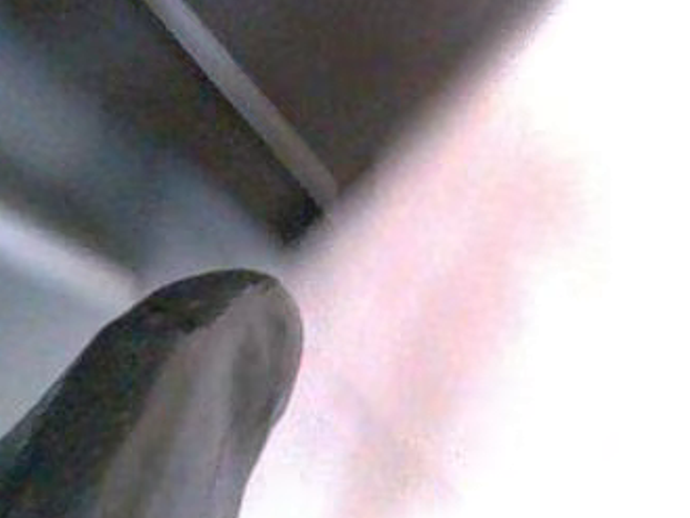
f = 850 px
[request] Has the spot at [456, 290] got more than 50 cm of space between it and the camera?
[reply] yes
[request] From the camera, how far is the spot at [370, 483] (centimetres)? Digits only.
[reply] 72
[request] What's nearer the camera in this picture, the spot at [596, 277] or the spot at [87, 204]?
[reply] spot at [596, 277]
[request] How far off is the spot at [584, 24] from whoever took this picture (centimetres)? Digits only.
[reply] 81
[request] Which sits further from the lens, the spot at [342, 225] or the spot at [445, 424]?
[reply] spot at [342, 225]
